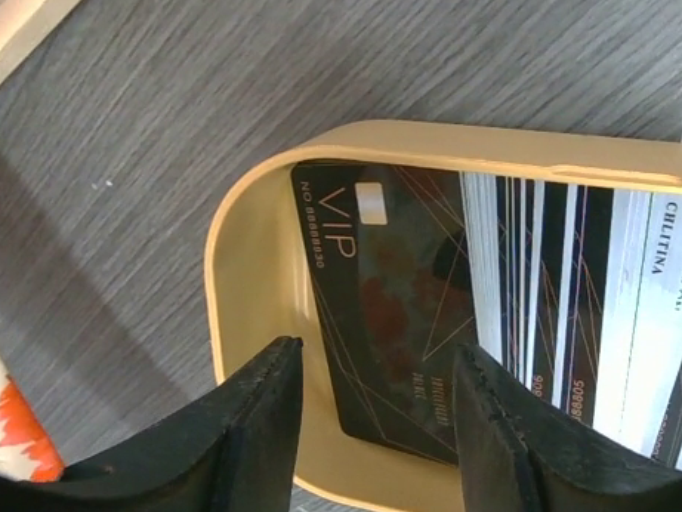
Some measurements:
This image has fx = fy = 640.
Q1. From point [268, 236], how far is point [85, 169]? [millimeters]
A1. About 84 millimeters, straight-line.

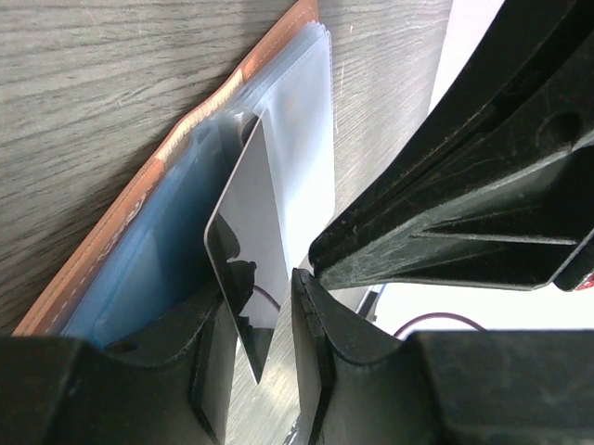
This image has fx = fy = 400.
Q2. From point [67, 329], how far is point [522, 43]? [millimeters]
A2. About 130 millimeters, straight-line.

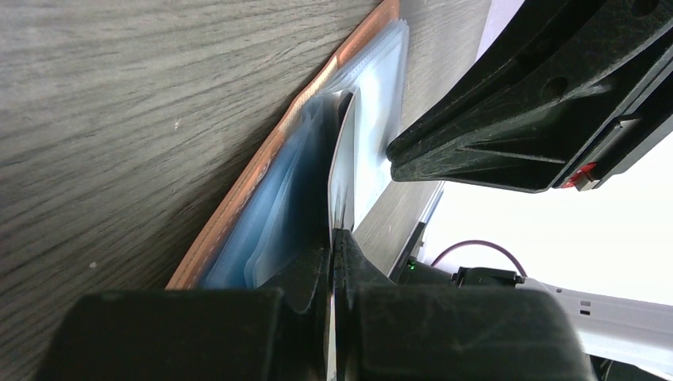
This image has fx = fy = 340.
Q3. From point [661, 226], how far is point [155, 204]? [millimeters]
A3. About 755 millimeters, straight-line.

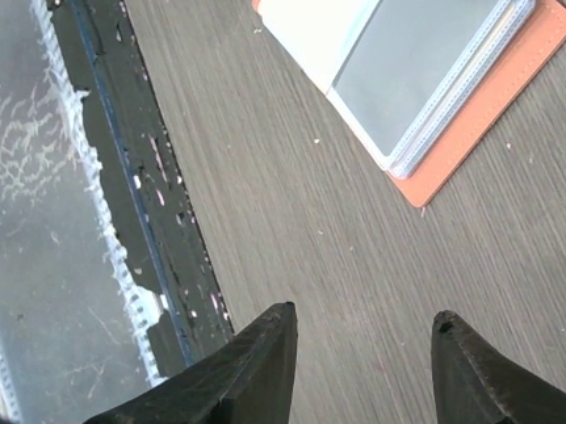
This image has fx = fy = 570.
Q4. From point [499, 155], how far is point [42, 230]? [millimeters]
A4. About 493 millimeters, straight-line.

